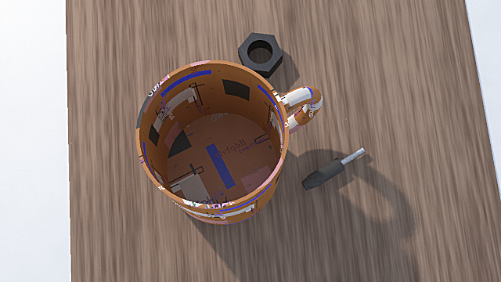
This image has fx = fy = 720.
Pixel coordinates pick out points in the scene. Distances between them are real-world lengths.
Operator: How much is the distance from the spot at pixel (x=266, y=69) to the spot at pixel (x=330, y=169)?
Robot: About 77 millimetres.
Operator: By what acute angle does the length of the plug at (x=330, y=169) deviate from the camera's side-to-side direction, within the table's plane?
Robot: About 31 deg.
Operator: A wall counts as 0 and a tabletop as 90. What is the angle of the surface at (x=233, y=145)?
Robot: About 90 deg.
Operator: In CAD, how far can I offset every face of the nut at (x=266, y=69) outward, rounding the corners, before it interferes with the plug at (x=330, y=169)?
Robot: About 70 millimetres.
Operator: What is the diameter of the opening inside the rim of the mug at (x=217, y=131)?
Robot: About 77 millimetres.
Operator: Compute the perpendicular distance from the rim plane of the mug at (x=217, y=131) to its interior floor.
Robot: About 79 millimetres.
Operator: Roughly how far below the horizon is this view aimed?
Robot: About 75 deg.
